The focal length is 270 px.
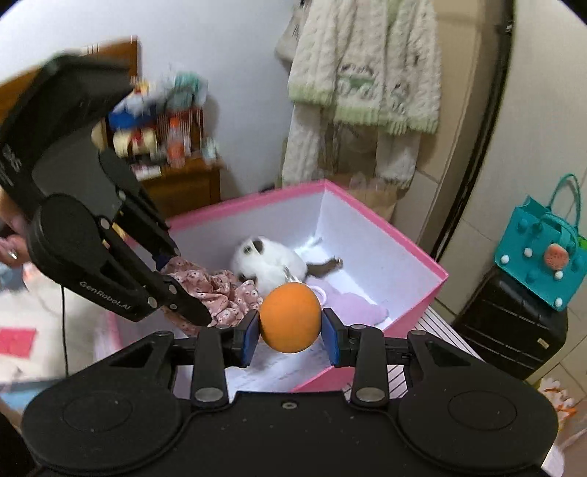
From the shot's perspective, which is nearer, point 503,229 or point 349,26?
point 349,26

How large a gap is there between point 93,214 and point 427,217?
1.22 metres

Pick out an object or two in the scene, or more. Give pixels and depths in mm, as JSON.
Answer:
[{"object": "black case", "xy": [510, 330], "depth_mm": 583}, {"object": "orange egg-shaped sponge", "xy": [290, 318], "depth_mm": 135}]

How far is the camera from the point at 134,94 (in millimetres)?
759

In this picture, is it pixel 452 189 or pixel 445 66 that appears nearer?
pixel 445 66

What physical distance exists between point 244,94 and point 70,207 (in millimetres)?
1307

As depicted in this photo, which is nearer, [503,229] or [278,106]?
[503,229]

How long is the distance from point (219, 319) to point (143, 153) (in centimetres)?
98.7

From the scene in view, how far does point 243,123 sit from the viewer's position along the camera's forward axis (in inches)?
49.88

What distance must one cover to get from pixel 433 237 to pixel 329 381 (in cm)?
122.3

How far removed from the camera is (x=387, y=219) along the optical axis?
1.11 m

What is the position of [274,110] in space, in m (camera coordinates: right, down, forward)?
(-0.072, -0.754, 1.288)

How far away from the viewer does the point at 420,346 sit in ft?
0.26

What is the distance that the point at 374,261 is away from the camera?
12.69 inches

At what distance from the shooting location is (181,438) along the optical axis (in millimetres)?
42

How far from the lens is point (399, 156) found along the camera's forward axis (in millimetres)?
1010

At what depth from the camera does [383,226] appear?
0.972 ft

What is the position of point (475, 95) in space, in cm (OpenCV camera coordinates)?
(71.2, -60.8, 72.5)
